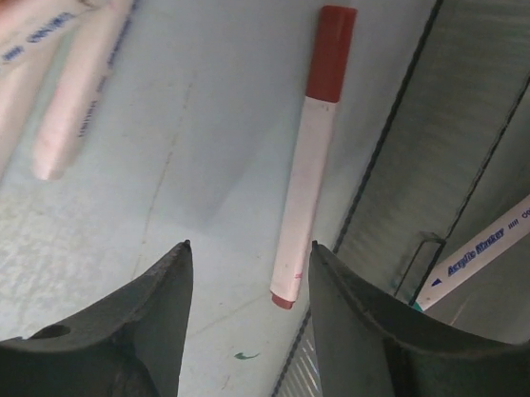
Q: To crop the teal-capped marker at (504, 237) out of the photo while keeping the red-capped marker at (309, 167), which edge should you trim from: top or bottom? Format: JSON
A: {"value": "bottom"}
Q: Sweeping the gripper from the image's right edge toward its left edge, which object does it meet first, the teal-capped marker at (504, 237) or the red-capped marker at (309, 167)? Format: JSON
A: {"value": "the teal-capped marker"}
Q: If the gripper ignored the item closer to the image's bottom edge, which of the teal-capped marker at (504, 237) or the red-capped marker at (309, 167) would it pick? Format: JSON
A: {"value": "the red-capped marker"}
Q: Which side of the image centre has room free of the teal-capped marker at (504, 237), right or left? Format: JSON
A: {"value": "left"}
